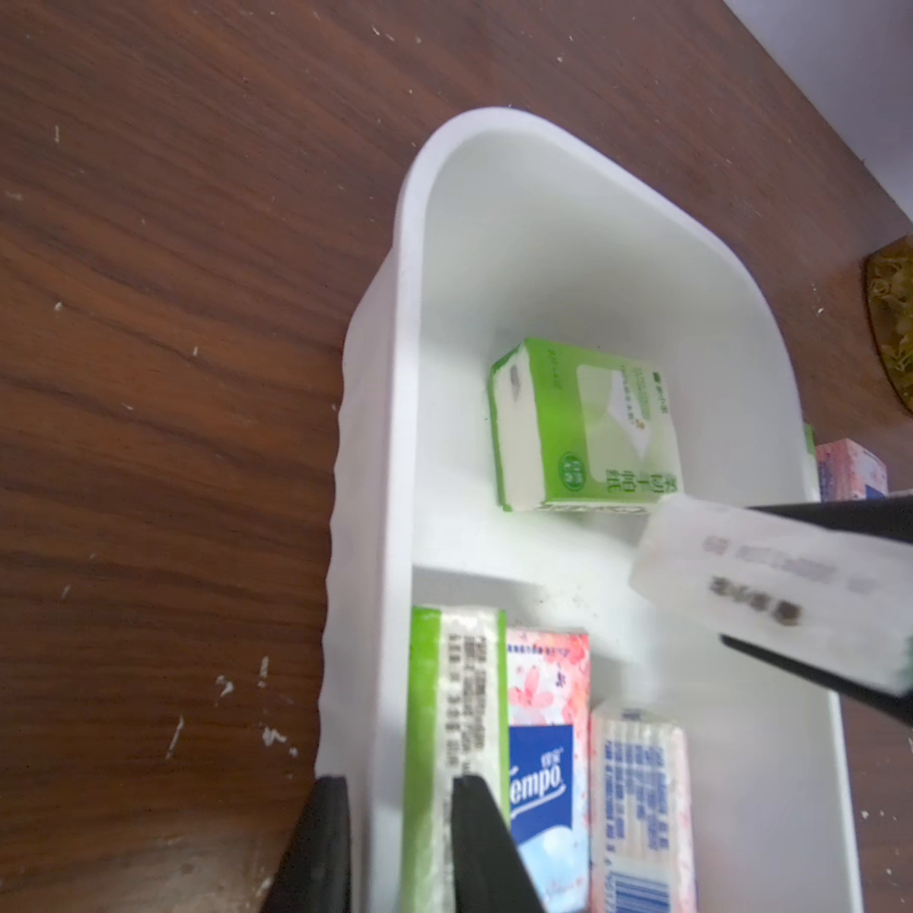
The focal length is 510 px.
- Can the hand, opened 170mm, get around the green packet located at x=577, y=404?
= yep
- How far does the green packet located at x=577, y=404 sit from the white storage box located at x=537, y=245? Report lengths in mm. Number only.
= 52
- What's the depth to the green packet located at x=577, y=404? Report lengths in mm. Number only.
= 174
